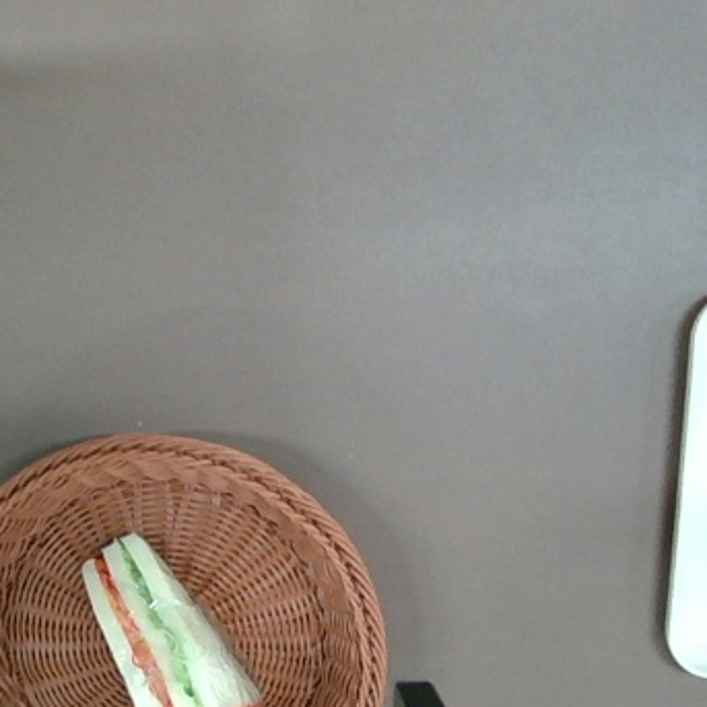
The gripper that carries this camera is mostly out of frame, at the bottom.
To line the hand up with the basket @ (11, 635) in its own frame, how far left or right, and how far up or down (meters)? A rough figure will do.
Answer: 0.16m to the left, 0.15m down.
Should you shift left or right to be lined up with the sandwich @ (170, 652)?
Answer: Left.
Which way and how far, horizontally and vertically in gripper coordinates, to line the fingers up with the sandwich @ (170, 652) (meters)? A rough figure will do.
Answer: 0.04m to the left, 0.13m down.
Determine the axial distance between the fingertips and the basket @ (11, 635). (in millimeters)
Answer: 359mm.
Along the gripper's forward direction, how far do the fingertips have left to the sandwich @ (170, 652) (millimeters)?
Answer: 290mm.
